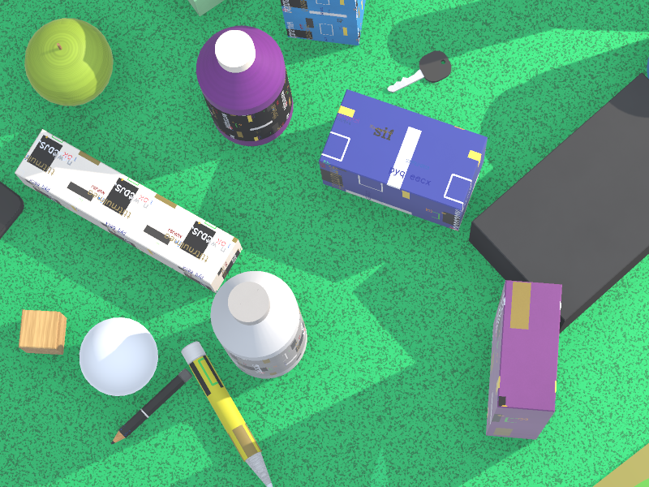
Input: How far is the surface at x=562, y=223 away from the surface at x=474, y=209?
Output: approx. 0.10m
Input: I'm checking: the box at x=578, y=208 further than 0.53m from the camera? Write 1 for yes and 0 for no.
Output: 1
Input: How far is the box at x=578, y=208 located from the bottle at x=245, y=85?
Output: approx. 0.28m
